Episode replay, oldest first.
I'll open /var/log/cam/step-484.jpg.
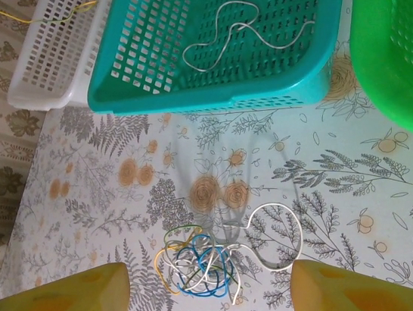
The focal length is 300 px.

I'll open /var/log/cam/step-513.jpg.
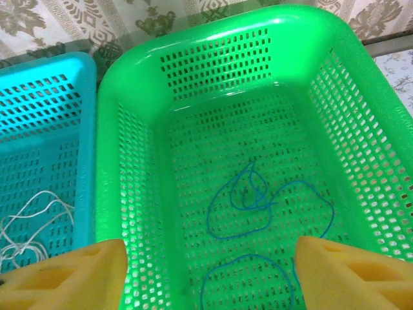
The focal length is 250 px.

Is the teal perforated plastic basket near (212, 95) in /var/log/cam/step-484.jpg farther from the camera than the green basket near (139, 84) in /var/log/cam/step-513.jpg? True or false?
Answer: False.
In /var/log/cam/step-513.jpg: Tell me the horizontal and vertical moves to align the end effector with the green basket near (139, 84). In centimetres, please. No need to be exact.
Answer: 8 cm to the left; 2 cm up.
